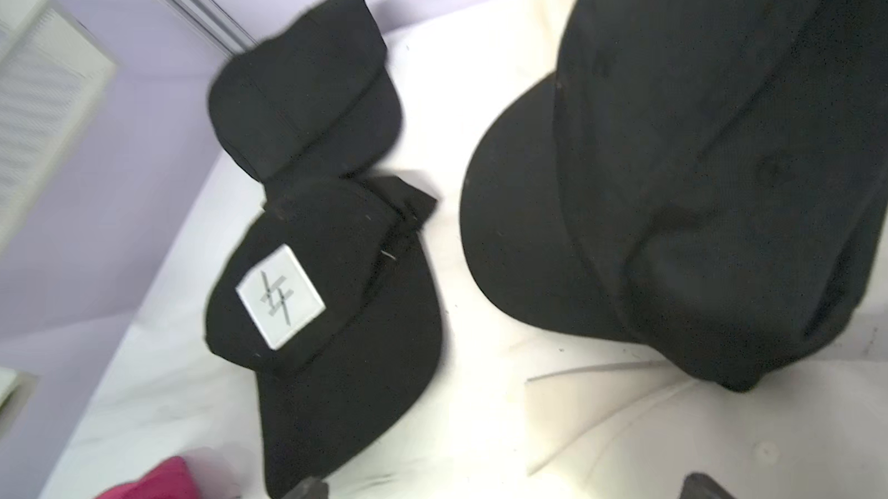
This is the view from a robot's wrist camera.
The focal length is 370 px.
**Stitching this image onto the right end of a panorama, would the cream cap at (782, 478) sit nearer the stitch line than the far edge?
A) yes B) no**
B

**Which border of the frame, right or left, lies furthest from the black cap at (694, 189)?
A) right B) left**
B

